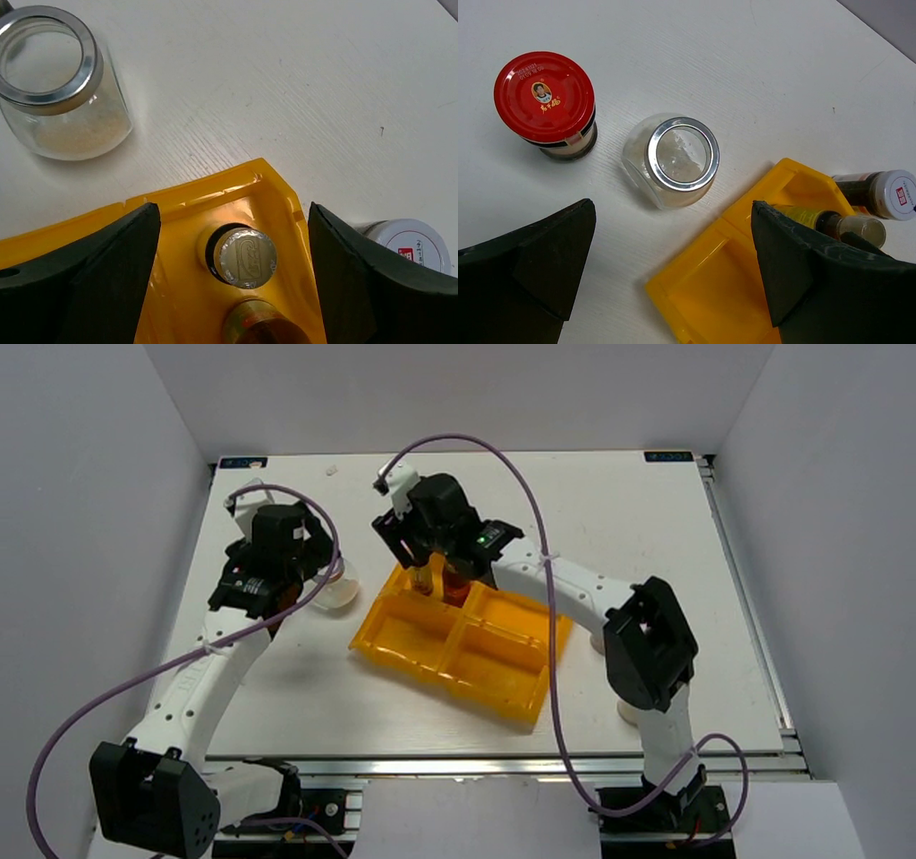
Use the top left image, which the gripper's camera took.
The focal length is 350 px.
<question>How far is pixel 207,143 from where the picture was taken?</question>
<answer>32.8 centimetres</answer>
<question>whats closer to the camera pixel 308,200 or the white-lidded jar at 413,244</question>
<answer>the white-lidded jar at 413,244</answer>
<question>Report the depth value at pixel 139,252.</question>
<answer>12.6 centimetres</answer>
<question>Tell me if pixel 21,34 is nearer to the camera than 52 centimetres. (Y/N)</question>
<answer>Y</answer>
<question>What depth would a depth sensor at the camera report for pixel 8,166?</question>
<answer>30.5 centimetres</answer>
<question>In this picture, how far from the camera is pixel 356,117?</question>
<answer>35.0 centimetres</answer>
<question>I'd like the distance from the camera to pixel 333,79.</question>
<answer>35.5 centimetres</answer>
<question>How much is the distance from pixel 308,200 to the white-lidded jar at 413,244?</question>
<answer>11.1 centimetres</answer>
